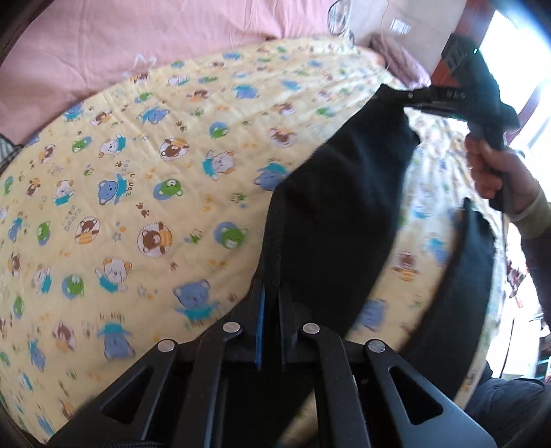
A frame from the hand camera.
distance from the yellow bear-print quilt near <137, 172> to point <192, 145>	63 millimeters
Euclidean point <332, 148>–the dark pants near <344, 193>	51 millimeters
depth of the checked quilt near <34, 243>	checked quilt not visible
